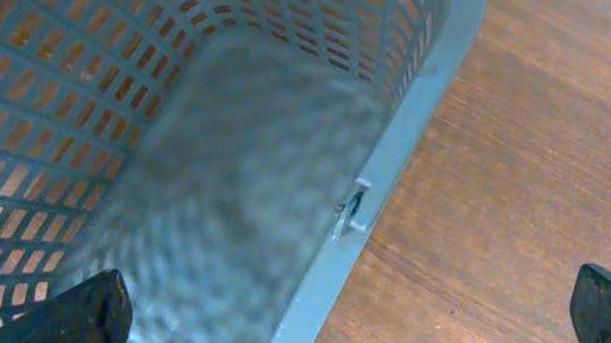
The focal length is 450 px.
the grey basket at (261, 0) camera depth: 16.7 in
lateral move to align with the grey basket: left: 3.4 in
